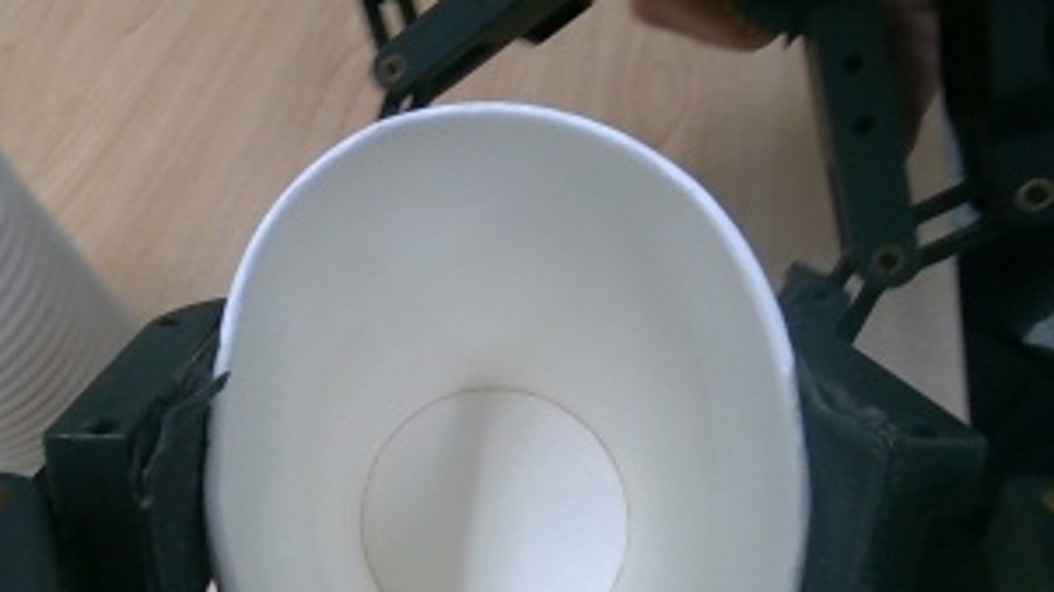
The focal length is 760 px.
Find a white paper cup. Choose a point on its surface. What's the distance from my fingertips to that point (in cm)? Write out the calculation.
Where the fingertips would meet: at (498, 378), depth ≈ 11.2 cm
White paper cup: at (509, 467), depth ≈ 12.4 cm
Forward = object depth - fingertip depth = 12.4 - 11.2 = 1.2 cm
Right of the fingertips ≈ 0.3 cm
Down from the fingertips ≈ 1.5 cm
Distance = sqrt(forward^2 + right^2 + down^2) = sqrt(1.2^2 + 0.3^2 + 1.5^2) = 1.9 cm
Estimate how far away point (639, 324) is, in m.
0.104
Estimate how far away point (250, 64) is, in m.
0.316
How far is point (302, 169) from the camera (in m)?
0.289
